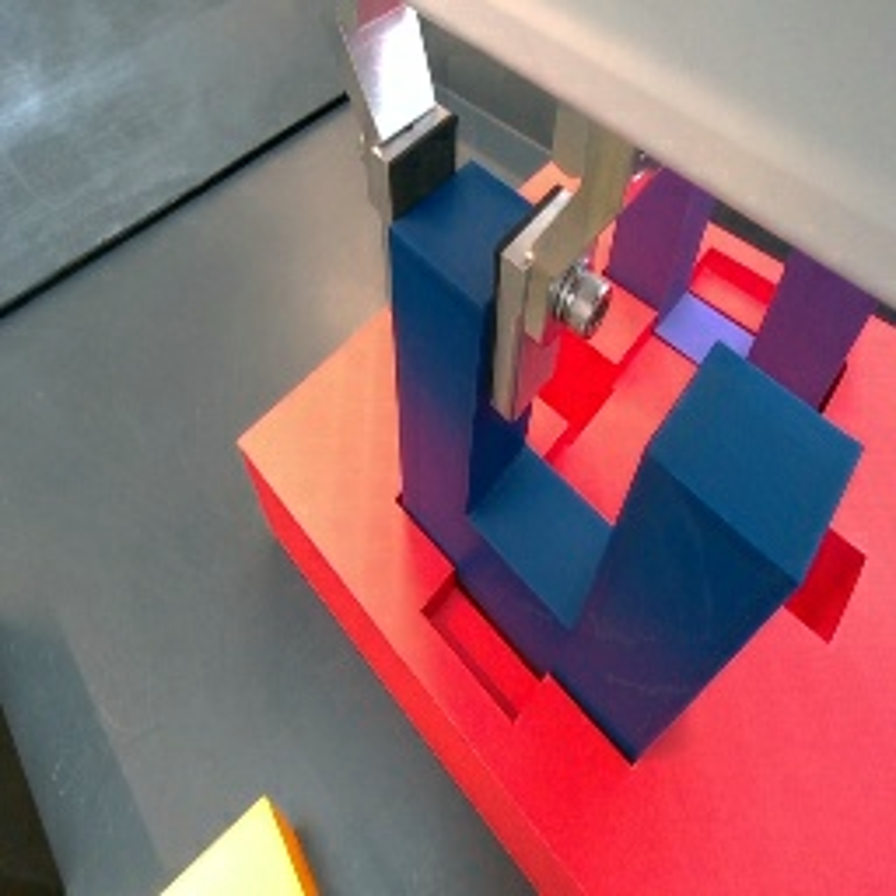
Report the depth value at the blue block @ (729,505). Tell me briefly.

In camera coordinates, the blue block @ (729,505) has a depth of 10.3 centimeters.

what length is the blue block @ (729,505)
Tell me briefly.

Physically, the blue block @ (729,505) is about 9.1 centimeters in length.

